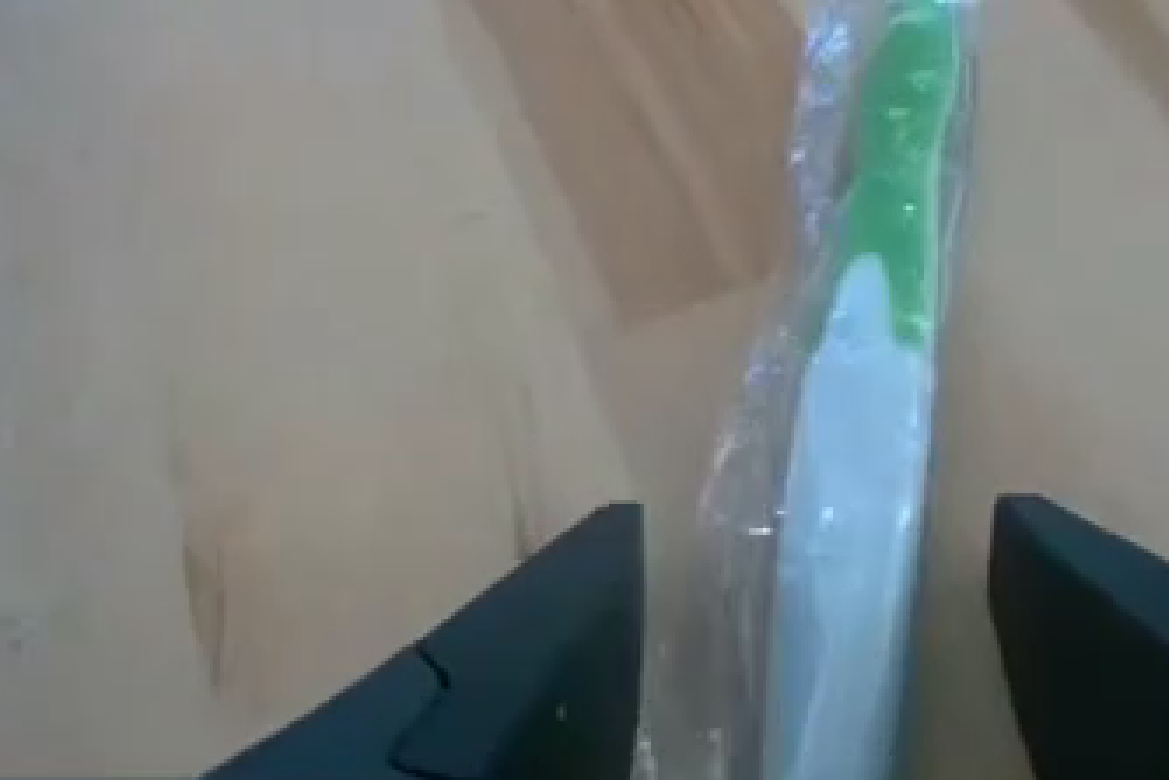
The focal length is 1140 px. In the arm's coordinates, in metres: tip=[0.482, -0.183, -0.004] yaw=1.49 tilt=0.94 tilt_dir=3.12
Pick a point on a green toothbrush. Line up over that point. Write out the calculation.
Green toothbrush: at (852, 393)
Spot straight below the gripper: (833, 530)
Offset right in the image ≈ 0.002 m
Offset up in the image ≈ 0.013 m
Image right, in the arm's axes = (cos(yaw), sin(yaw)) = (cos(1.49), sin(1.49)) = (0.081, 0.997)
Image up, in the arm's axes = (-sin(yaw), cos(yaw)) = (-0.997, 0.081)
Move = offset right × image right + offset up × image up = 0.002 × (0.081, 0.997) + 0.013 × (-0.997, 0.081) = (-0.013, 0.003) m
Goal = tip + move = (0.482, -0.183) + (-0.013, 0.003) = (0.469, -0.180) m
Distance to move = √((-0.013)² + 0.003²) = 0.013 m
Lined up before the move (within 0.02 m)? 0.013 < 0.02, so yes
